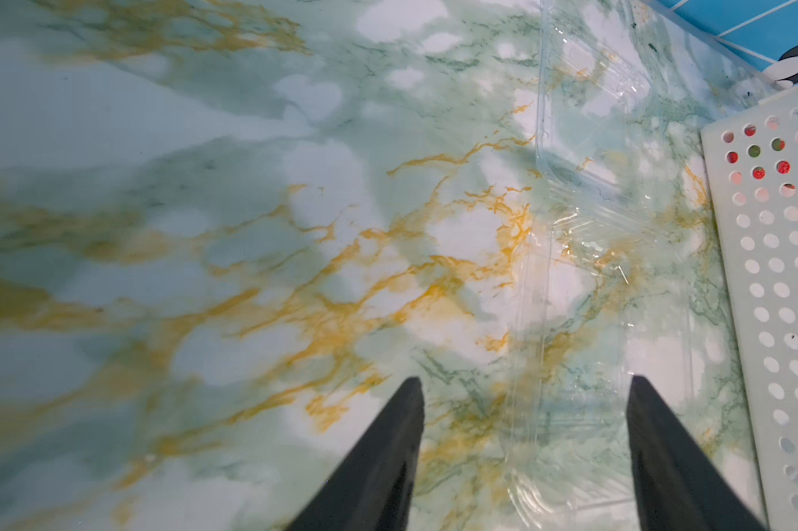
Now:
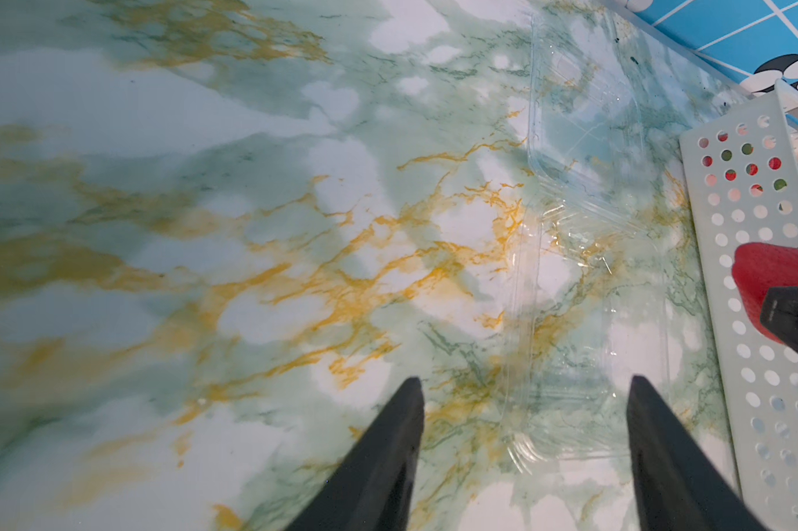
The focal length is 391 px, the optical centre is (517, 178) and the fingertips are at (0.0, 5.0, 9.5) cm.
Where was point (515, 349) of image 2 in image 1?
[522, 374]
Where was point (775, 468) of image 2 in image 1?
out of view
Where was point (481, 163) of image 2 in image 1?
[484, 164]
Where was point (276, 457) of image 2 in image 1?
[241, 518]
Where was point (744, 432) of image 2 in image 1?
[771, 453]
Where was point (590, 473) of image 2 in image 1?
[605, 509]
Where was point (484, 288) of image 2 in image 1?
[487, 307]
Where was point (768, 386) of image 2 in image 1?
out of view
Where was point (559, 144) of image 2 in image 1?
[571, 141]
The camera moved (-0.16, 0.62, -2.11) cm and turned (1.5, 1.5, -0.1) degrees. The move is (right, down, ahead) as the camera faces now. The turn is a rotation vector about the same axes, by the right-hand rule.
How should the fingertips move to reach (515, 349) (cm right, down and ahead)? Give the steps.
In image 1: (522, 374)
Lens distortion: small
Corrected for the turn = (522, 374) rotated by (-1.5, -1.5, 0.1) degrees = (511, 387)
Parallax in y = 387 - 349 = 38 px
Pixels from centre = 387 - 178 = 209 px
Depth = (focal length * move down - pixels from centre * move ahead) / parallax = (391 * 0.62 - 209 * (-2.11)) / 38 = (242.42 - (-440.99)) / 38 = 683.41 / 38 = 18.0 cm
Right of the camera: about -0.1 cm
Down from the camera: about 7.4 cm
From the fingertips = (right, down, depth) - fingertips = (-0.1, 7.4, 18.0) - (0.0, 5.0, 9.5) = (-0.1, 2.4, 8.5) cm
Would the fingertips close on that exact spot? no
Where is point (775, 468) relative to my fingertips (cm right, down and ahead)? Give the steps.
In image 1: out of view, so can't triangulate
Depth: about 25.6 cm
Right of the camera: about 16.8 cm
Down from the camera: about 17.9 cm
From the fingertips = (right, down, depth) - fingertips = (16.8, 17.9, 25.6) - (0.0, 5.0, 9.5) = (16.8, 12.9, 16.1) cm
Would the fingertips close on that exact spot? no
